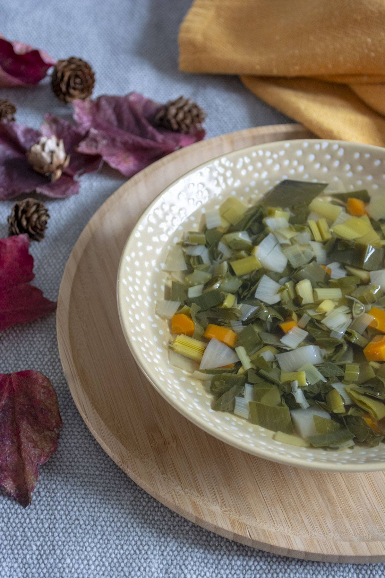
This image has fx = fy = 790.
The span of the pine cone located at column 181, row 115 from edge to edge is 2.2 centimeters.
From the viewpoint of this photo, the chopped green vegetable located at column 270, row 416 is 36.3 centimeters away.
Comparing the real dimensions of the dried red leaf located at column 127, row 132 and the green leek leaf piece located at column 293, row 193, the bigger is the dried red leaf.
